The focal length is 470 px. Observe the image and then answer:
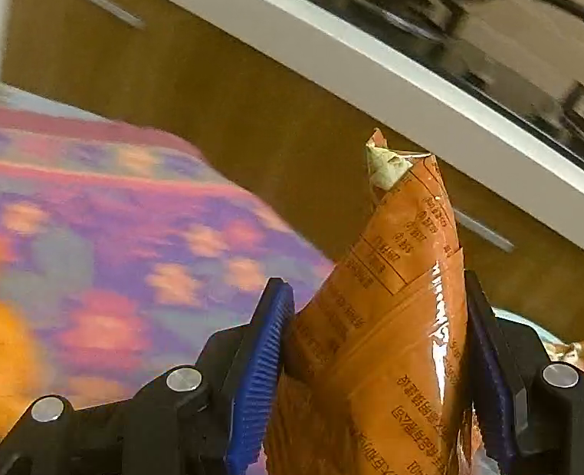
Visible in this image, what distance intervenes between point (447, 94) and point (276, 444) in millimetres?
408

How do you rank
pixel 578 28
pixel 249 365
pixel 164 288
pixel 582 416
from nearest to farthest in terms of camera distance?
pixel 582 416, pixel 249 365, pixel 164 288, pixel 578 28

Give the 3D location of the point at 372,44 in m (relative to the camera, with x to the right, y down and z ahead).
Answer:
(0.079, -0.196, 0.448)

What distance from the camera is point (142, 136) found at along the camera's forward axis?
1.179ft

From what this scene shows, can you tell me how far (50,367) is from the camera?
0.204 metres

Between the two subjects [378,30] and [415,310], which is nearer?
[415,310]

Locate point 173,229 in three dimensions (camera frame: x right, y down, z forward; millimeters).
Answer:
(-78, -4, 305)

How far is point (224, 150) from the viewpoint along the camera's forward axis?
0.538 m

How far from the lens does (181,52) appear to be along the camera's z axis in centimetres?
49.4

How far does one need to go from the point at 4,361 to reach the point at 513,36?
0.994 metres

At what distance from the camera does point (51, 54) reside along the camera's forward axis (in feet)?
1.886

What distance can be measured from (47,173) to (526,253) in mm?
452

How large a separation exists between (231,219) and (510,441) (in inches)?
11.15

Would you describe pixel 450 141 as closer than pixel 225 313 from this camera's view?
No

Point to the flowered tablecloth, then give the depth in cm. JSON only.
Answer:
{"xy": [130, 271], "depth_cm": 26.7}

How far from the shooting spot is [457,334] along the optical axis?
90mm

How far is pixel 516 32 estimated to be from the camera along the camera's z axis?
2.711ft

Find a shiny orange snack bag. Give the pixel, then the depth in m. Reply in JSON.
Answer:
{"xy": [383, 401], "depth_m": 0.082}

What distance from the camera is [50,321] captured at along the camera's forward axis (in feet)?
0.728
